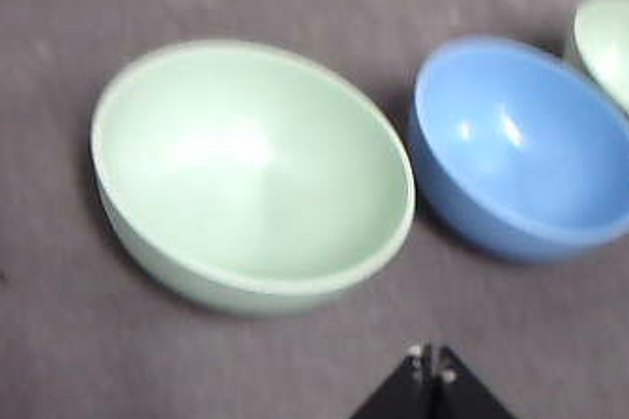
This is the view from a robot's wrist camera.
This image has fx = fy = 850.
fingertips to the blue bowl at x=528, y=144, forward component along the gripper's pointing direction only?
The blue bowl at x=528, y=144 is 365 millimetres ahead.
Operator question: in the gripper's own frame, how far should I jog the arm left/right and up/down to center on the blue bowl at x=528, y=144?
It's 57 millimetres to the right and 70 millimetres down in the gripper's frame.
